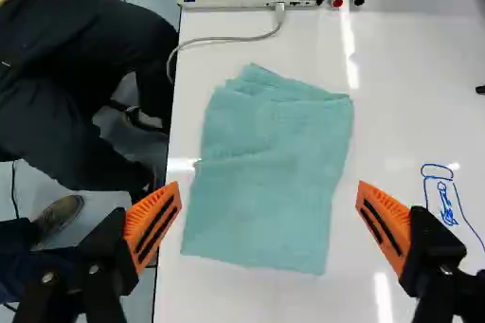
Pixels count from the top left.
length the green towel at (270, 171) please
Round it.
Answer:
24cm
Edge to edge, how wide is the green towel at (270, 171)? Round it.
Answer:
17cm
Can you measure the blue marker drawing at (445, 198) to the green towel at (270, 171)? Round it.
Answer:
23cm
